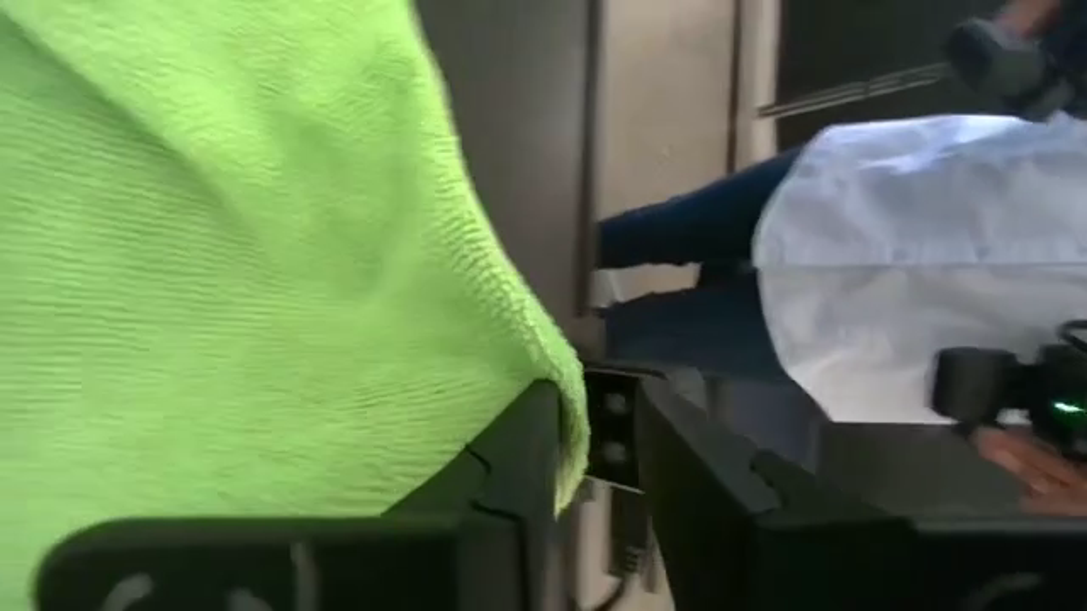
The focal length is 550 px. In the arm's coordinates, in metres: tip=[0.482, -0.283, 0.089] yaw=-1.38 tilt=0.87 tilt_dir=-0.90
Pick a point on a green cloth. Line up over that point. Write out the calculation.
Green cloth: pixel (175, 133)
Going straight down, the gripper lands at: (399, 377)
Error right in the image ≈ -0.060 m
Error up in the image ≈ 0.054 m
Image right, in the arm's axes = (cos(yaw), sin(yaw)) = (cos(-1.38), sin(-1.38)) = (0.190, -0.982)
Image up, in the arm's axes = (-sin(yaw), cos(yaw)) = (0.982, 0.190)
Move = error right * image right + error up * image up = -0.060 * (0.190, -0.982) + 0.054 * (0.982, 0.190) = (0.042, 0.069) m
Target = tip + move = (0.482, -0.283) + (0.042, 0.069) = (0.524, -0.214) m
Distance to move = sqrt(0.042^2 + 0.069^2) = 0.081 m
Lined up already (within 0.02 m)? 0.081 >= 0.02, so no
